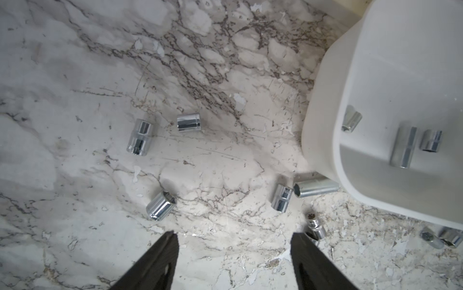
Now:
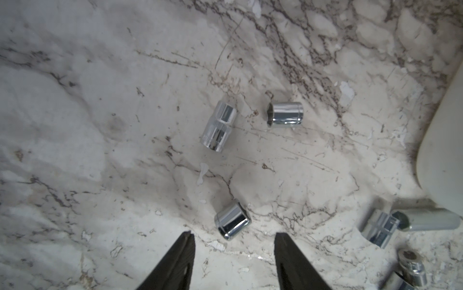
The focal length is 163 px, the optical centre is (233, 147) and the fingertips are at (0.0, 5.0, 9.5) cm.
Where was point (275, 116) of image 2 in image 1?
[179, 125]
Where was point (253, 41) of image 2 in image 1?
[161, 73]
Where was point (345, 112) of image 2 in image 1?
[241, 115]
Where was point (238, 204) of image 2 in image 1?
[163, 194]
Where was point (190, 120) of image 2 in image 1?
[121, 135]
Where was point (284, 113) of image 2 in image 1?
[185, 123]
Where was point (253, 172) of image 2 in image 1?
[177, 168]
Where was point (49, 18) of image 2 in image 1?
[2, 75]
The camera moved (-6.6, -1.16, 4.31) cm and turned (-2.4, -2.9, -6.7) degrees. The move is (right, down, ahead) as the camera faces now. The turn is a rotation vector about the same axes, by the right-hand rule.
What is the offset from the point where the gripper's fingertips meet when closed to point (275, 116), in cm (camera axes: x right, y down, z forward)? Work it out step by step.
Match in image 1: (179, 125)
Lens distortion: small
Without the rotation = (179, 125) rotated by (2.4, 2.9, 6.7) degrees = (191, 113)
Parallax in x = 191 - 275 = -84 px
Pixels from centre = 191 - 233 = -42 px
Depth = (focal length × move right - pixels from centre × move ahead) / parallax = (163 × (-6.6) - (-42) × 4.31) / (-84) = (-1075.8 - (-181.02)) / (-84) = -894.78 / (-84) = 10.7 cm
Right of the camera = (x - centre x) × depth / focal length = (275 - 233) × 10.7 / 163 = 2.8 cm
Down from the camera = (y - centre y) × depth / focal length = (116 - 147) × 10.7 / 163 = -2.0 cm
From the fingertips = (right, down, depth) - fingertips = (2.8, -2.0, 10.7) - (0.0, 5.0, 9.5) = (2.8, -7.0, 1.2) cm
Would the fingertips close on that exact spot? no
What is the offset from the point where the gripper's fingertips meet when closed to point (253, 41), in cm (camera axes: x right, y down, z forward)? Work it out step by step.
Match in image 1: (161, 73)
Lens distortion: small
Without the rotation = (161, 73) rotated by (2.4, 2.9, 6.7) degrees = (179, 59)
Parallax in x = 179 - 253 = -74 px
Pixels from centre = 179 - 233 = -54 px
Depth = (focal length × move right - pixels from centre × move ahead) / parallax = (163 × (-6.6) - (-54) × 4.31) / (-74) = (-1075.8 - (-232.74)) / (-74) = -843.06 / (-74) = 11.4 cm
Right of the camera ≈ 1.4 cm
Down from the camera ≈ -6.9 cm
From the fingertips = (right, down, depth) - fingertips = (1.4, -6.9, 11.4) - (0.0, 5.0, 9.5) = (1.4, -11.9, 1.9) cm
Would the fingertips close on that exact spot? no
